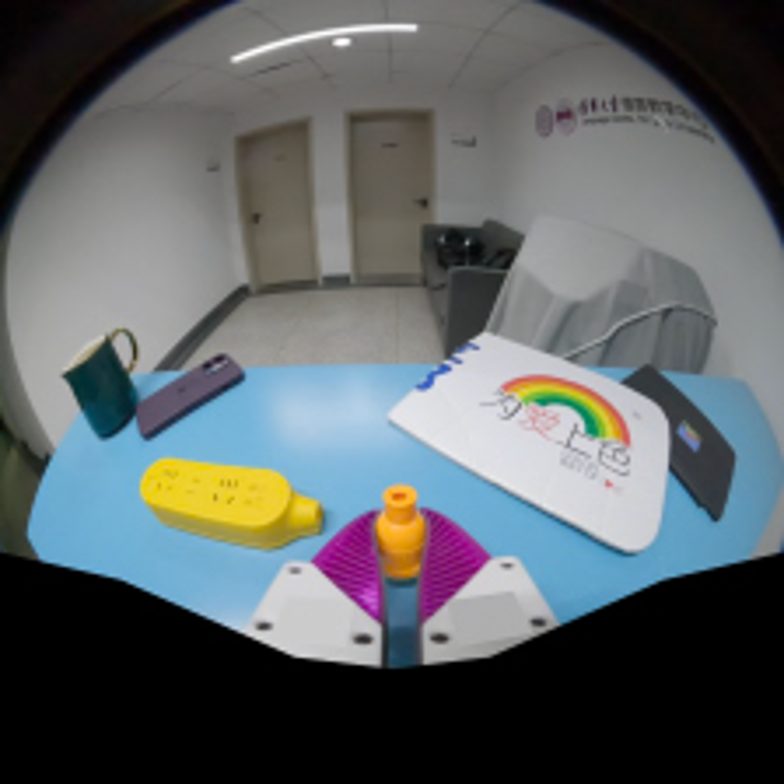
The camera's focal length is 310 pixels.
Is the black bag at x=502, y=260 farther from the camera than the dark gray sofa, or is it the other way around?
The black bag.
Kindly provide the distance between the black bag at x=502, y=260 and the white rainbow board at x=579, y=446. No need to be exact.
~75 inches.
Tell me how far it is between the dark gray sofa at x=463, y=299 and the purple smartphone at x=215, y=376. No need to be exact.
~54 inches.
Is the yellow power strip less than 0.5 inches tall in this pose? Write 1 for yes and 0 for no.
0
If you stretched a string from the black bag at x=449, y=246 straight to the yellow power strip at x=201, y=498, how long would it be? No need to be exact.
~97 inches.
